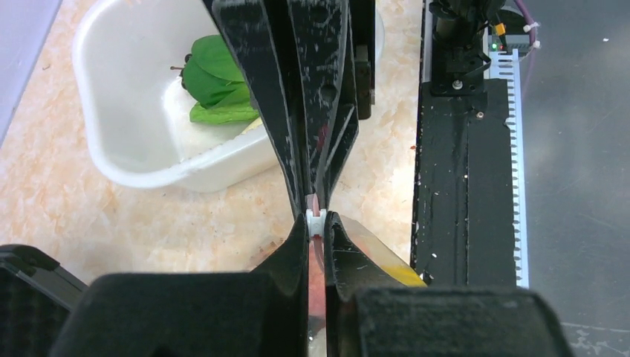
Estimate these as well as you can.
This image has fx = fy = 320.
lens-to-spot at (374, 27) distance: 16 centimeters.
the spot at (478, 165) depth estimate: 41 centimeters.
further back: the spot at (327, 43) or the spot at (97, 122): The spot at (97, 122).
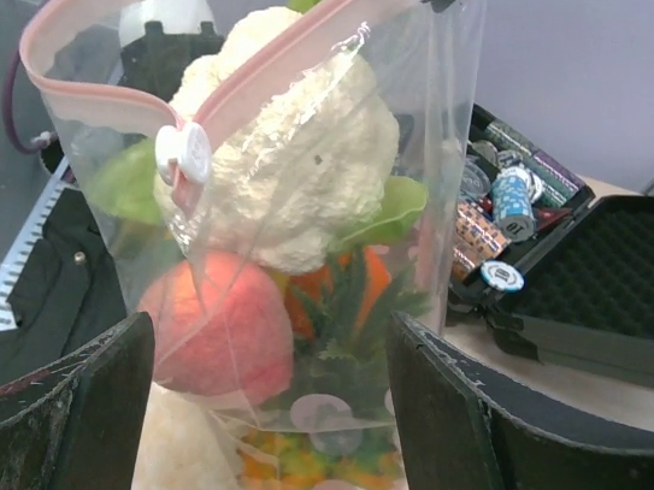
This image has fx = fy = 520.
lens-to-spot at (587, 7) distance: 70 centimeters.
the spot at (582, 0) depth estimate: 70 centimeters.
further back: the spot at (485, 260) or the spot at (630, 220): The spot at (630, 220).
